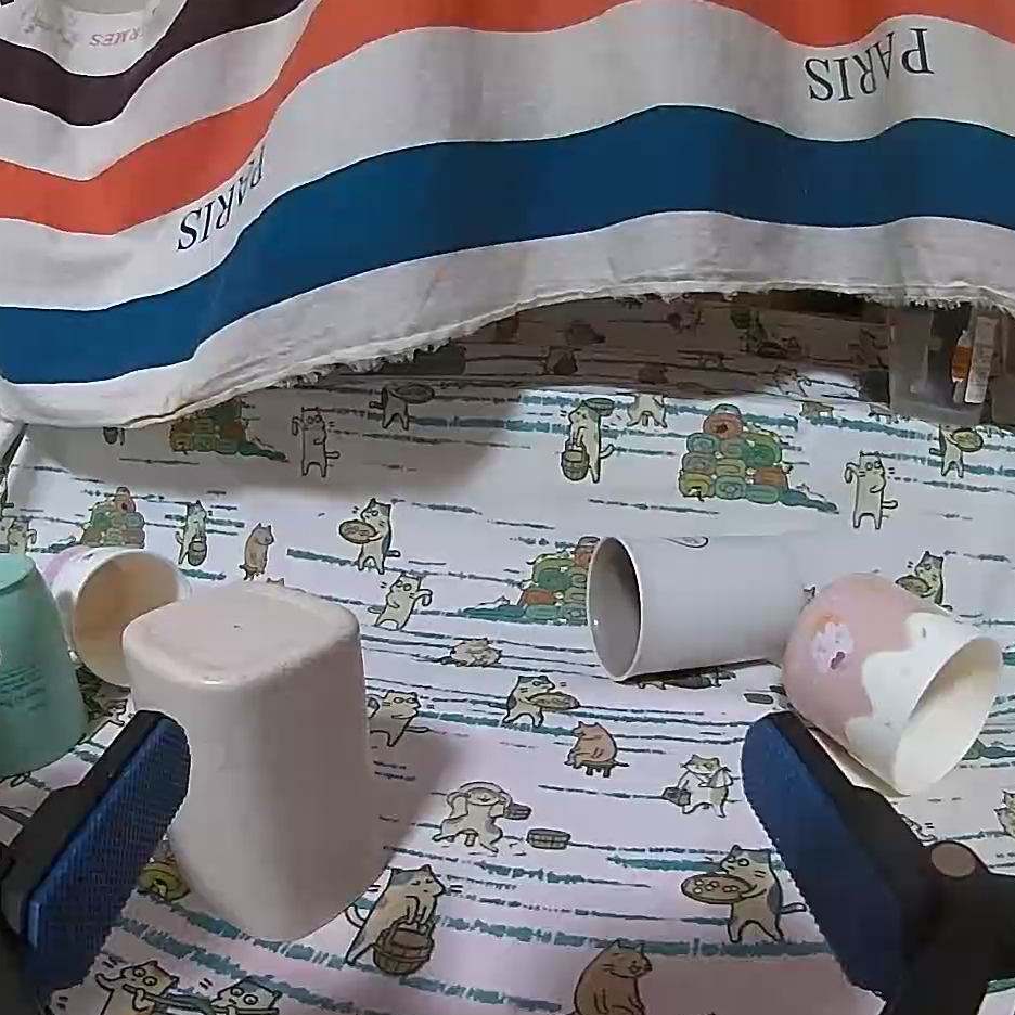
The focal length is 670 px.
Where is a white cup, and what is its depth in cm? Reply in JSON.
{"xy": [693, 601], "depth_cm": 33.4}
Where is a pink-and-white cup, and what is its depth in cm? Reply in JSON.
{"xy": [879, 669], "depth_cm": 24.3}
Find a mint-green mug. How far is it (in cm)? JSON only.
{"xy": [12, 728], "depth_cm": 24.6}
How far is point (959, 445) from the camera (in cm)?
36.5
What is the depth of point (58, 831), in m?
0.070
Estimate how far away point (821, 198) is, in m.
0.374
